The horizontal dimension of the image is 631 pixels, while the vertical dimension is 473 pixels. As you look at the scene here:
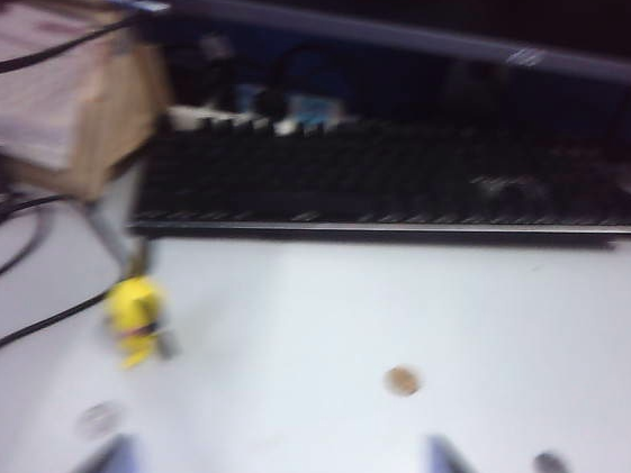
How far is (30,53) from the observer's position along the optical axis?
39.8 cm

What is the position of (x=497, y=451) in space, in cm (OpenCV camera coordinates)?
(10.2, 12.0, 28.4)

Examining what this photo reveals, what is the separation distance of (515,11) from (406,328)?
11.06 inches

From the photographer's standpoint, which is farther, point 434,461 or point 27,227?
point 27,227

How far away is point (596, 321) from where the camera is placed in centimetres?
38.1

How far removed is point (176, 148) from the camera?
17.11 inches

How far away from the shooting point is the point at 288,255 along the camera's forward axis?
399mm

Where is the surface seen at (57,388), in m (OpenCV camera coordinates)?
(-0.141, 0.083, 0.285)

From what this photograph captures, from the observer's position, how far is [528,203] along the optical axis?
0.441 metres

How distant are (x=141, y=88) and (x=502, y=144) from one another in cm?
33.5

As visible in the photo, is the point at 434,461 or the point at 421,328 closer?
the point at 434,461

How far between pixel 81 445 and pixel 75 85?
0.875 ft

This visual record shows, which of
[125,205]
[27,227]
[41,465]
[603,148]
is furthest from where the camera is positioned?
[603,148]

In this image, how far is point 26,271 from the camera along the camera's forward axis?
0.353 metres

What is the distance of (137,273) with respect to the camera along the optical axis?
0.967 feet

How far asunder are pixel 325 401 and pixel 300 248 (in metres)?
0.142

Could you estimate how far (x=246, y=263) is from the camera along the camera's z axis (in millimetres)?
386

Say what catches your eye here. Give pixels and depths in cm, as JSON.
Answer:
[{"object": "doll", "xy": [137, 317], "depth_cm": 27.7}, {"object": "coin", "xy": [403, 381], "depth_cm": 31.4}]
